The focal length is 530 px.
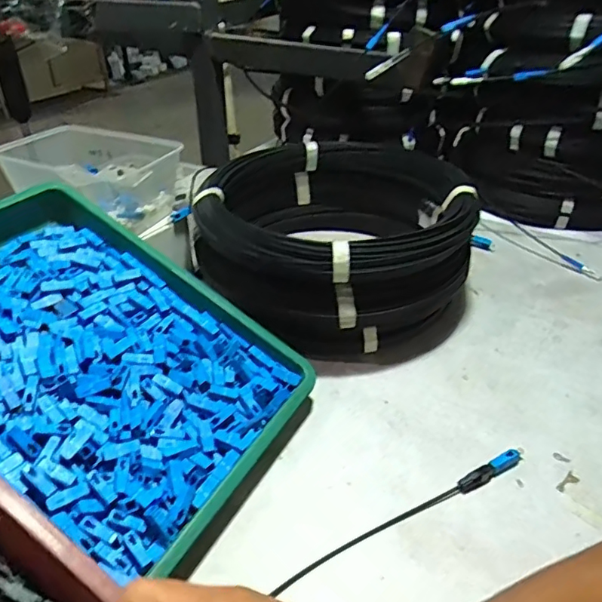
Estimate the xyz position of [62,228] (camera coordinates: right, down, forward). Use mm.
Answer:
(-226, -69, 499)

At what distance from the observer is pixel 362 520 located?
1.249 ft

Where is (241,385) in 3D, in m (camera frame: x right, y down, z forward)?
(-0.051, 0.074, 0.456)

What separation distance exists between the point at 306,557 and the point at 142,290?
26.3 centimetres

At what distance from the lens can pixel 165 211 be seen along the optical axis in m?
0.583

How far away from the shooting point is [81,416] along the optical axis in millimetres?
380

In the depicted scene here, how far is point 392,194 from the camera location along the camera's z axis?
642 mm

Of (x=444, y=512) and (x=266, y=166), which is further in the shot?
(x=266, y=166)

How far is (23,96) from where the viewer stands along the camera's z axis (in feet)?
5.119

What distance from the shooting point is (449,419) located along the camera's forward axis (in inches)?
17.85

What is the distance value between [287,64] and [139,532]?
67.7cm

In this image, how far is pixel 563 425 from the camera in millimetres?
439

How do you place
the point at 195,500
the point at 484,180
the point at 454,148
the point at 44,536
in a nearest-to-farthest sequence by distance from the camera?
1. the point at 44,536
2. the point at 195,500
3. the point at 484,180
4. the point at 454,148

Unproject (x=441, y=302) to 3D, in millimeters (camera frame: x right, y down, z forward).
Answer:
(134, 1, 500)

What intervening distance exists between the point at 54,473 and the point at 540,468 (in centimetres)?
35.2

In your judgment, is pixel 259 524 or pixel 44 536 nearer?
pixel 44 536

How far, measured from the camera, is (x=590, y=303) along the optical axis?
0.587m

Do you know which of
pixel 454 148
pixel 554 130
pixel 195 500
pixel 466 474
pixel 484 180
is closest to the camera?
pixel 195 500

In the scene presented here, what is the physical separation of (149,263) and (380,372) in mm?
238

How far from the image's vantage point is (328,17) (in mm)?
720

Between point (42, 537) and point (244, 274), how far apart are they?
27.0 cm

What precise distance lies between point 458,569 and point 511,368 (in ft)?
0.708
